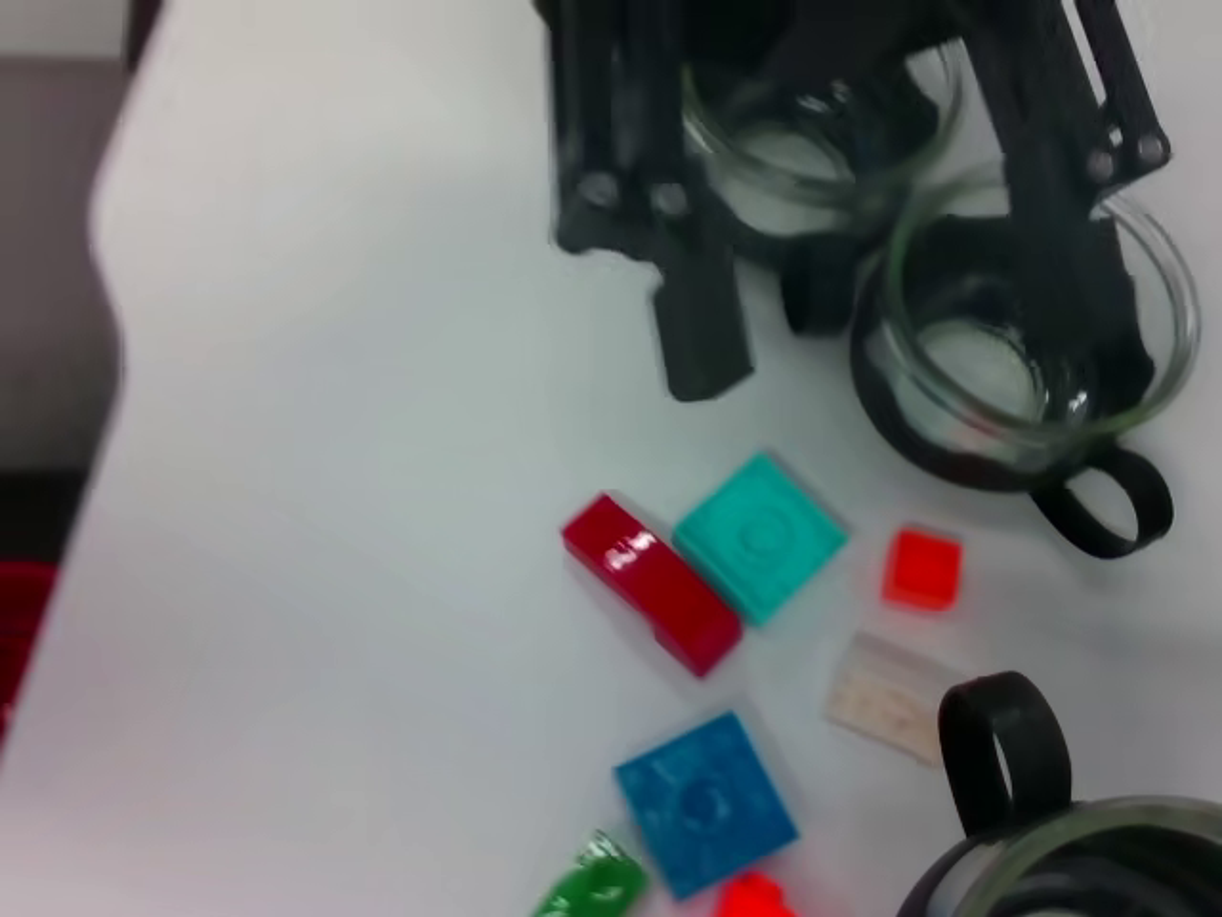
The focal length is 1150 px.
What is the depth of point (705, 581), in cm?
28.5
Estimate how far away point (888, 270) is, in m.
0.273
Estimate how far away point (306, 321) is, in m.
0.310
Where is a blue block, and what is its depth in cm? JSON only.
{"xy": [707, 807], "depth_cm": 26.4}
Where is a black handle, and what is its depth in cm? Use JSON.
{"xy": [1138, 478], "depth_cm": 27.1}
